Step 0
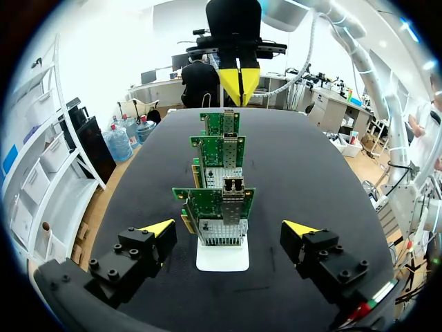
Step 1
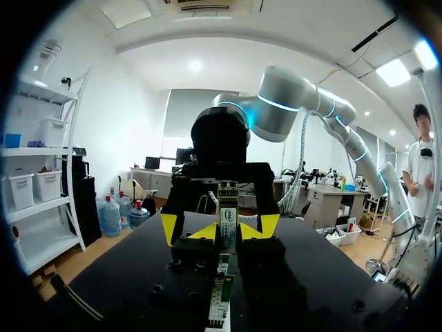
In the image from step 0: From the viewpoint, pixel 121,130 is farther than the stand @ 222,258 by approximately 115.7 cm.
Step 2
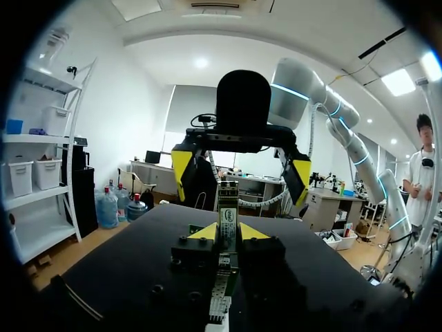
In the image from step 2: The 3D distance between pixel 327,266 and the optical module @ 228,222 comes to 39.8 cm.
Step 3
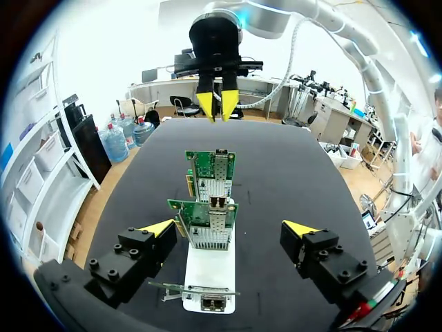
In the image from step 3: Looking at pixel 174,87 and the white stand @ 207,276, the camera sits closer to the white stand @ 207,276.
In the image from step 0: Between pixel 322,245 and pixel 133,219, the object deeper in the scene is pixel 133,219.
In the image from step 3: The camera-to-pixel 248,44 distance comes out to 190.1 cm.
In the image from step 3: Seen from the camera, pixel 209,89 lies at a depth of 17.2 cm.
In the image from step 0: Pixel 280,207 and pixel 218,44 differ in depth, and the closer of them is pixel 218,44.
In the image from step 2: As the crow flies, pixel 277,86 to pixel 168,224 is 50.9 cm.
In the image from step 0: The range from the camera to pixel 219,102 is 203.7 cm.
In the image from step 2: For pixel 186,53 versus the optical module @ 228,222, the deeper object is pixel 186,53.
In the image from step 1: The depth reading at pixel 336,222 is 160.7 cm.
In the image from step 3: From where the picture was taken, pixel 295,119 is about 168.6 cm away.
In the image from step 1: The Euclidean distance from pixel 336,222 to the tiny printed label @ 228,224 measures 231.8 cm.
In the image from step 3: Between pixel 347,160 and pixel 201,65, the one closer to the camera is pixel 201,65.
